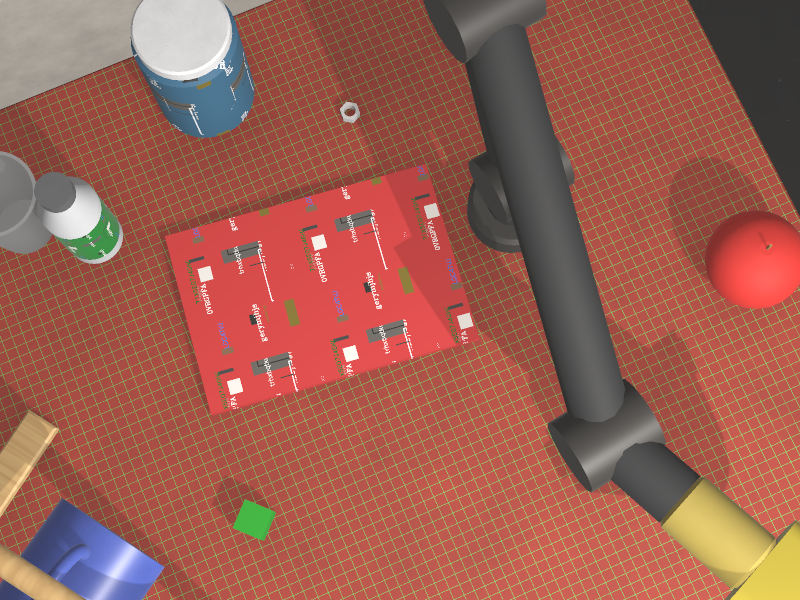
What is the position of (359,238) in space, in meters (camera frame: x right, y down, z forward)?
(-0.036, -0.054, 1.159)

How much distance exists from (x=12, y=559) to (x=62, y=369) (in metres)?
0.32

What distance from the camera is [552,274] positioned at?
921mm

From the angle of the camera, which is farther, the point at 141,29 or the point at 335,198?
the point at 335,198

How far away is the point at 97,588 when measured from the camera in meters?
0.90

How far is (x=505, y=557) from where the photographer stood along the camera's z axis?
1.11 meters

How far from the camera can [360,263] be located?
1154mm

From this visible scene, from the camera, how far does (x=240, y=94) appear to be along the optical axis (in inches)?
44.80

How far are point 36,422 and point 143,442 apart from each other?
3.64 inches

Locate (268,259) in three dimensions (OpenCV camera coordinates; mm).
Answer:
(-116, -36, 1155)

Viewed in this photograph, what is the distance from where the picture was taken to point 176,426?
113.5 centimetres

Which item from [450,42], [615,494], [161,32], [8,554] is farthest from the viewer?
[615,494]

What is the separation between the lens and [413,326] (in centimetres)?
114.2

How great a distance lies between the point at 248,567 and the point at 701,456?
39.9 centimetres

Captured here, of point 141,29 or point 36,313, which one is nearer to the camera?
point 141,29

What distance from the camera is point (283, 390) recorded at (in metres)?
1.13

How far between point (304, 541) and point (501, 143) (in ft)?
1.33
